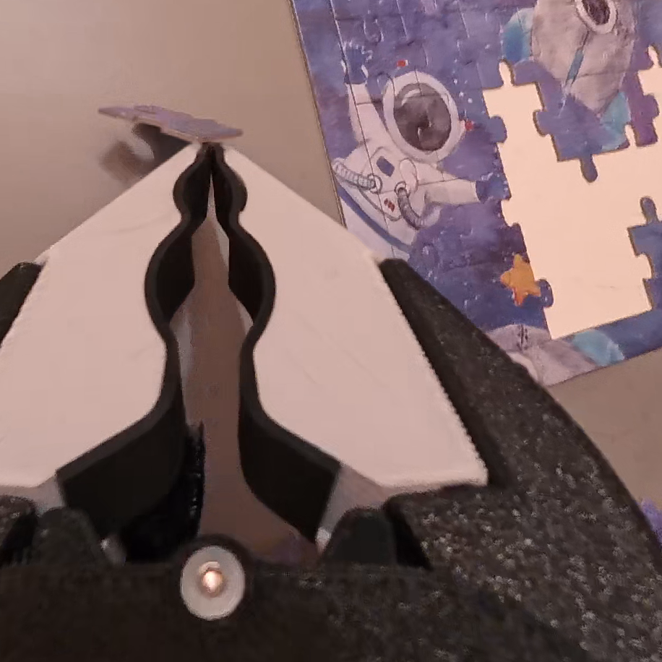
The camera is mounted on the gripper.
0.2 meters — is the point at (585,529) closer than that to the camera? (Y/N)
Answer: Y.
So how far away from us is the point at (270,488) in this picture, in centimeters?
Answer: 8.2 centimeters.
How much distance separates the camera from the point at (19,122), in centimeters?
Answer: 14.3 centimeters.
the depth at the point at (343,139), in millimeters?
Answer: 191 millimeters.
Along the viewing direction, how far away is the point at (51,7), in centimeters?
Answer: 14.5 centimeters.
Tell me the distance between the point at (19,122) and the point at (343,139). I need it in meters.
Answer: 0.104 meters.
